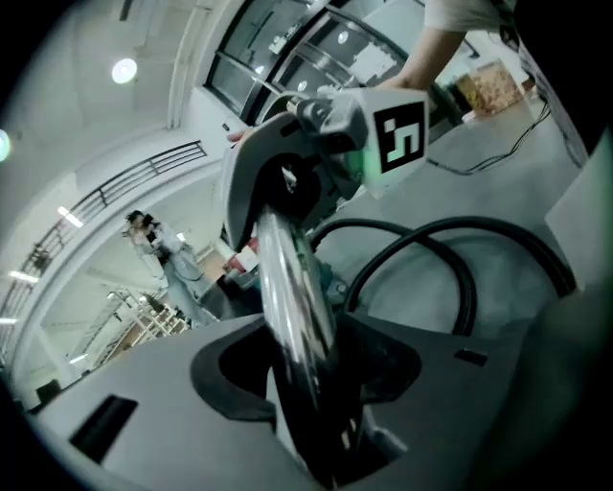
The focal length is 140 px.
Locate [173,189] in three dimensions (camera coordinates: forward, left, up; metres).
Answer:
(2.220, 2.597, 1.077)

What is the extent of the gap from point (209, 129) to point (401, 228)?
4.349 meters

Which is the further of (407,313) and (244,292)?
(244,292)

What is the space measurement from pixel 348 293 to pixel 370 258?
27.4 cm

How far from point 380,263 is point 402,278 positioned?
93mm

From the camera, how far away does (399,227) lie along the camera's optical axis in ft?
1.683

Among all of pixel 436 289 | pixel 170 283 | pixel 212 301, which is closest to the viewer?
pixel 436 289

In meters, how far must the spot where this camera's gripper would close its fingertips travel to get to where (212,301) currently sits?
0.491

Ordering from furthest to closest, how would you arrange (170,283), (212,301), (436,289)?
(170,283), (212,301), (436,289)

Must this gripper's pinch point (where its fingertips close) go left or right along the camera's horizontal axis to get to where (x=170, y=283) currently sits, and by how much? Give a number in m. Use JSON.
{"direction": "left", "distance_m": 1.183}

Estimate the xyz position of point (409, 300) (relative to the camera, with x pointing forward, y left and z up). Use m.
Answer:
(0.349, -0.303, -0.165)

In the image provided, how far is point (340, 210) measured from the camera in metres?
2.172

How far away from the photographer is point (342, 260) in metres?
0.859

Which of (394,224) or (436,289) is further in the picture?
(394,224)

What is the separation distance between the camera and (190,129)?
2.816m

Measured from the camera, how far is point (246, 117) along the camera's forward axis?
2334 millimetres

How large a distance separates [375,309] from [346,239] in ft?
2.318

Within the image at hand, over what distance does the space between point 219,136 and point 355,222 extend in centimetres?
380.2

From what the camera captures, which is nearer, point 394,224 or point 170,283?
point 394,224

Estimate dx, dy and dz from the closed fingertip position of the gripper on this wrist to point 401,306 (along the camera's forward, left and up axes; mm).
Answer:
(246, -275, -130)

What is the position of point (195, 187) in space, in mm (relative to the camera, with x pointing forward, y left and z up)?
(2754, 2476, 1280)

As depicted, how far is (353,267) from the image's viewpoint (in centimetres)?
71.5

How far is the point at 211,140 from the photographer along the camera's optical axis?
2.789 meters

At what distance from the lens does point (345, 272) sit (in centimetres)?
73.1

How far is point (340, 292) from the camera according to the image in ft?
1.658

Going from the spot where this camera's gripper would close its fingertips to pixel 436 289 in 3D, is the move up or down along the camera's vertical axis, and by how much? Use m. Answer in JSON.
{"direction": "down", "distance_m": 0.071}

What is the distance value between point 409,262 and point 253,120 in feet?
11.988
